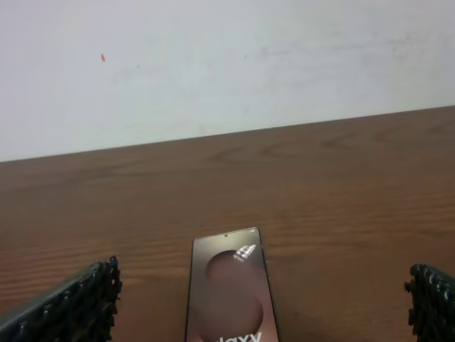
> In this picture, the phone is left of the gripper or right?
Left
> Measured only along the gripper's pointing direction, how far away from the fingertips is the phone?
0.128 m
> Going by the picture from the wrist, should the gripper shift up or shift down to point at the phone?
Down
